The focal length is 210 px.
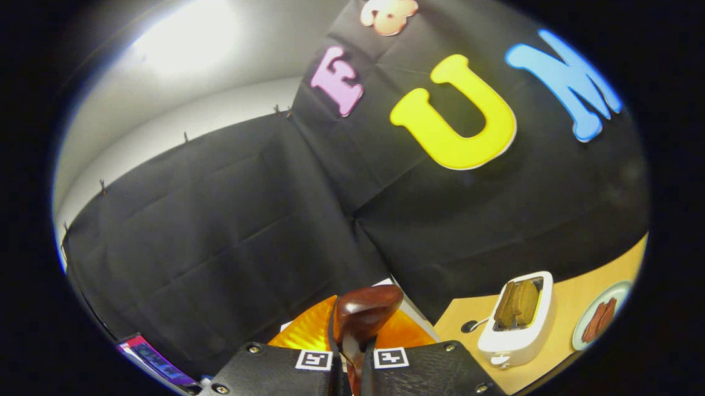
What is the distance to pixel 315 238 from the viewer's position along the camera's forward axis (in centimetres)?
84.6

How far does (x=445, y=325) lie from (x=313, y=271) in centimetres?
61.7

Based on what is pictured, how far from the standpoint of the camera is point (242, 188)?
0.817 metres

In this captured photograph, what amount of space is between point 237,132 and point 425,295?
4.075 ft

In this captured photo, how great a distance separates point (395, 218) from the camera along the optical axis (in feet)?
2.236

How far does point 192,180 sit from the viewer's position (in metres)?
0.699

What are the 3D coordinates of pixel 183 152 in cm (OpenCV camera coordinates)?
(-82.6, -27.7, 69.6)

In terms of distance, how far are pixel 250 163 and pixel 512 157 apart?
1.021m

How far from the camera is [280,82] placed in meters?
1.781

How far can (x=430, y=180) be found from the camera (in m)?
0.550

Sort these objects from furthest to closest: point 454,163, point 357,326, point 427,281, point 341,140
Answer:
point 341,140 → point 427,281 → point 454,163 → point 357,326

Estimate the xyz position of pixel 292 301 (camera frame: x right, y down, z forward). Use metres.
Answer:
(-0.273, 0.525, 0.762)

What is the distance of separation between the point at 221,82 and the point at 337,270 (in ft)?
6.708

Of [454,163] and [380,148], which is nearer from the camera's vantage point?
[454,163]

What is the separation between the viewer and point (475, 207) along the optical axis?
469 millimetres

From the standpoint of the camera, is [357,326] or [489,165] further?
[489,165]

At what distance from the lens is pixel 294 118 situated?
3.042 feet

